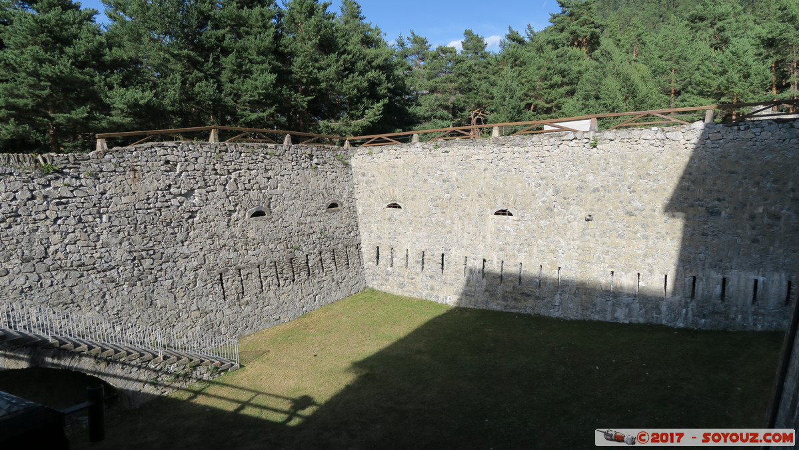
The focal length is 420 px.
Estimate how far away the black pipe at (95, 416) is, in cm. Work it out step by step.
Edges: (95, 384), (96, 442)
Physical size ≈ 37.5 cm
Size in the image = √((96 − 95)² + (442 − 384)²) = 58 px
Distance = focal length × physical size ÷ size in the image = 420 × 37.5 ÷ 58 = 271.6 cm
